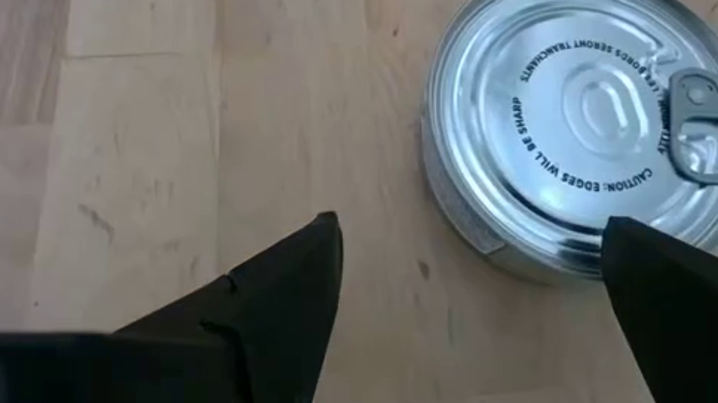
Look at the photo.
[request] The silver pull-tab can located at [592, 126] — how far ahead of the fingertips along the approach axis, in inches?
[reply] 0.5in
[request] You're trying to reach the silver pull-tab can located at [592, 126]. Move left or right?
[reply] right
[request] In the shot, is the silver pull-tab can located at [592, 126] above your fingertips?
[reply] yes
